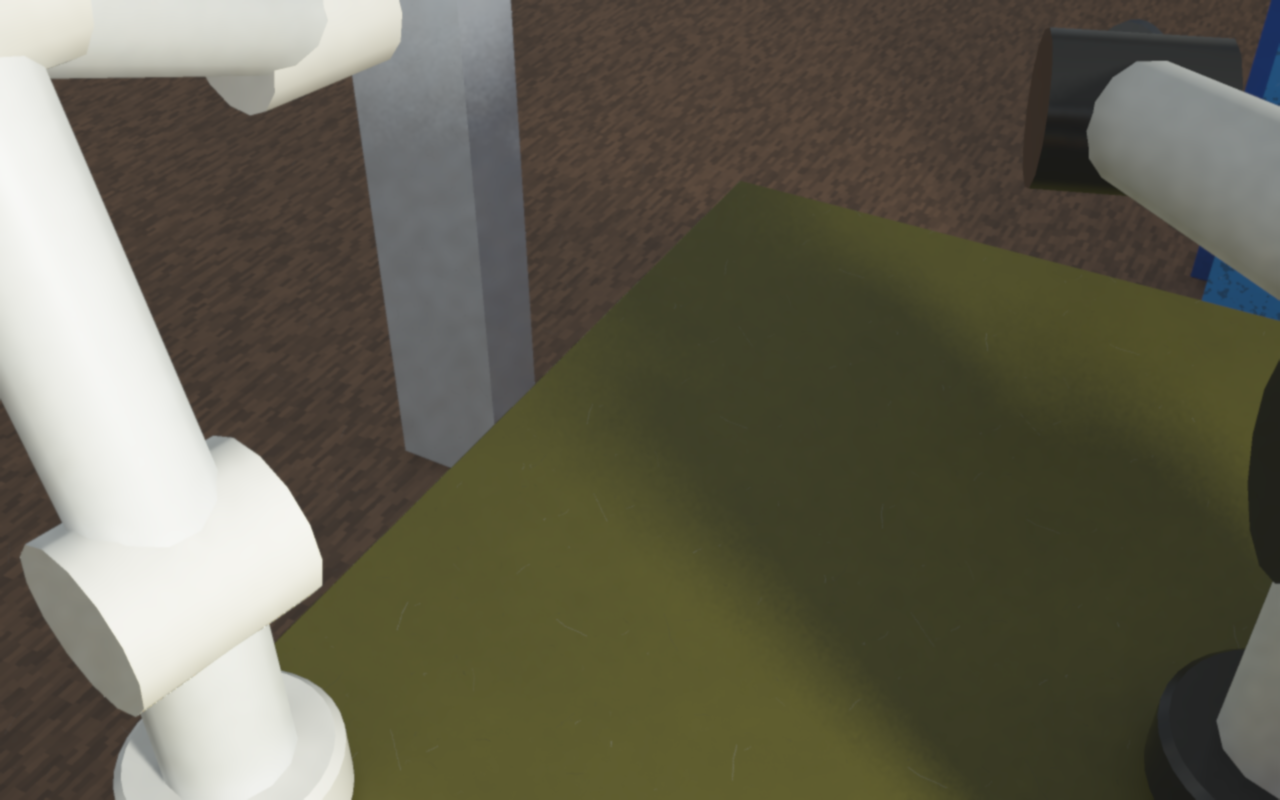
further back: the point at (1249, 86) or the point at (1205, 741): the point at (1249, 86)
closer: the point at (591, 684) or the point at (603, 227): the point at (591, 684)
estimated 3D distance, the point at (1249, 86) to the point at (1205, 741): 6 ft
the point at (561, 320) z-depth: 7 ft
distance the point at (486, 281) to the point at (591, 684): 4 ft
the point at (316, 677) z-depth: 2 ft
